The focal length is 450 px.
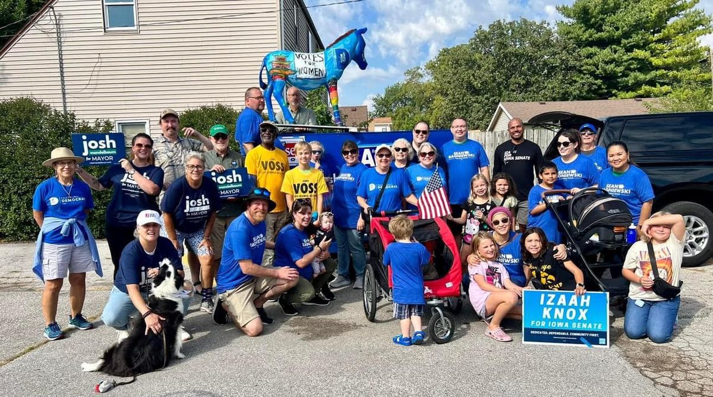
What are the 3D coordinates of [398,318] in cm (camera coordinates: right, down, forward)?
(40, 115, 427)

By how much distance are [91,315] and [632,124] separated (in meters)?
7.38

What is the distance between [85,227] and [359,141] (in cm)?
350

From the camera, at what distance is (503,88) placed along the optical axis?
1297 inches

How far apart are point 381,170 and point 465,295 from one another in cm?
174

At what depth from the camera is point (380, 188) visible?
4980mm

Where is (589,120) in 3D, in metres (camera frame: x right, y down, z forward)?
(3.00, -1.01, 5.77)

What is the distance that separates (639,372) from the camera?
3336mm

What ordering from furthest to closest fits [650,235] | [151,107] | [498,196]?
[151,107] > [498,196] > [650,235]

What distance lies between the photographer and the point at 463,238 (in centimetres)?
490

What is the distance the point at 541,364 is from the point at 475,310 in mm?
851

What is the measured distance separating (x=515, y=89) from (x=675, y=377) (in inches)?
1254

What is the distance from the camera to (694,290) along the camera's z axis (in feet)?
17.5

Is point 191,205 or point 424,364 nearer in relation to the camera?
point 424,364

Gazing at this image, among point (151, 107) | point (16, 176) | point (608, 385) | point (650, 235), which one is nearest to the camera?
point (608, 385)

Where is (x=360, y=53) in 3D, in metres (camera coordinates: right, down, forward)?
(0.07, -2.51, 7.74)

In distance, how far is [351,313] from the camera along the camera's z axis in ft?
15.9

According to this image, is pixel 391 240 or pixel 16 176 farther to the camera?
pixel 16 176

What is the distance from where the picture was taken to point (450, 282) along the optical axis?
4086mm

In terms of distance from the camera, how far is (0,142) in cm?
862

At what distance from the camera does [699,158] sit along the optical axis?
20.0ft

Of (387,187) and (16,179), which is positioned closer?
(387,187)

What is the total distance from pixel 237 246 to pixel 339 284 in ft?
6.65
